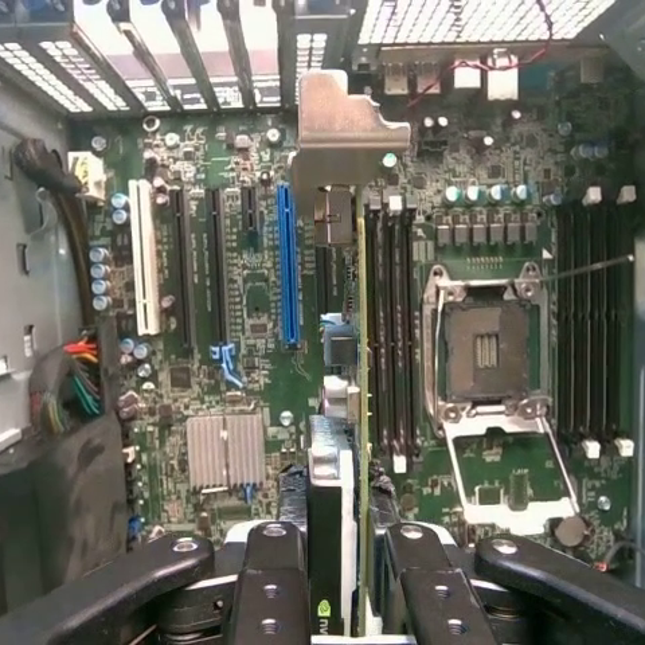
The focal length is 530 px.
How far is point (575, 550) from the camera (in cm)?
32.7
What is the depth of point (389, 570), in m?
0.099
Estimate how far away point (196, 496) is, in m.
0.318
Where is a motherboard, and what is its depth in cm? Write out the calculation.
Pixel: (507, 198)
Edge pixels: (100, 314), (629, 314)
Size in pixels = 629 - 100 = 529 px
Physical size ≈ 31.5 cm
Depth = focal length × physical size / size in pixels = 530 × 31.5 / 529 = 31.6 cm
